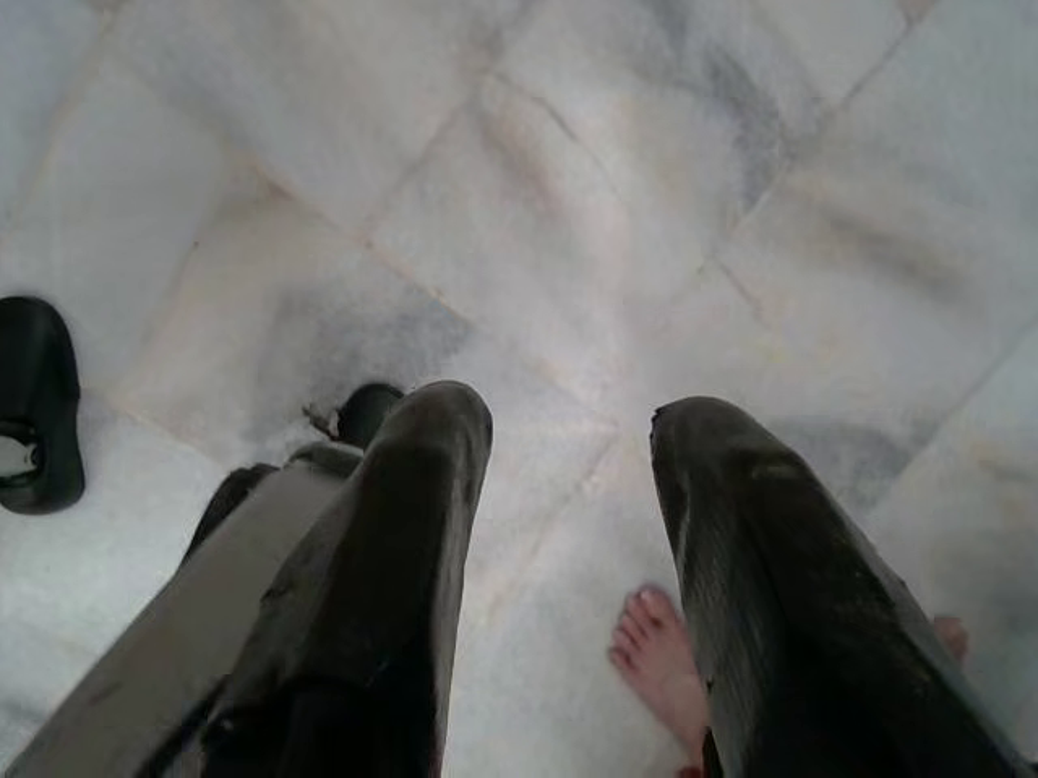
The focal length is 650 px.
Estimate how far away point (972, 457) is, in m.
0.768
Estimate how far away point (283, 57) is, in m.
0.599
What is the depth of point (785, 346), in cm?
70.4
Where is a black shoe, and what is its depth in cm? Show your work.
Pixel: (31, 406)
Edges: (42, 300), (42, 512)
Apparent size = 512 - 300 = 212 px
True size ≈ 19.5 cm
Distance = focal length * true size / apparent size = 650 * 19.5 / 212 = 59.8 cm
